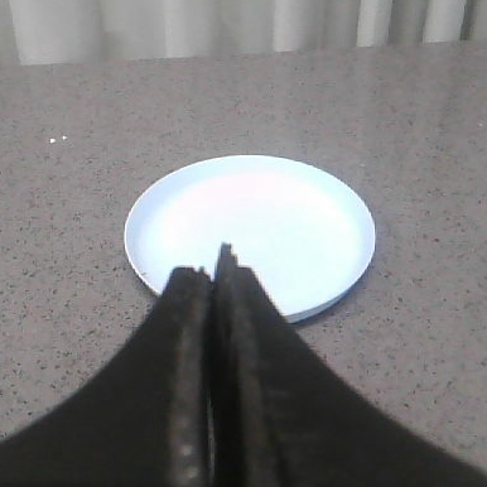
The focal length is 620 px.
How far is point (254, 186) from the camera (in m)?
0.527
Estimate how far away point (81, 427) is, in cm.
6.7
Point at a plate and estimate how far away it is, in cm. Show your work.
Position in the image: (294, 223)
Endpoints: (133, 207), (370, 257)
Apparent span = sqrt((370 - 133)**2 + (257 - 207)**2) = 242 px
True span ~ 18.3 cm
Depth = focal length * true span / apparent span = 620 * 18.3 / 242 = 46.9 cm
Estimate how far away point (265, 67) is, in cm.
73.4
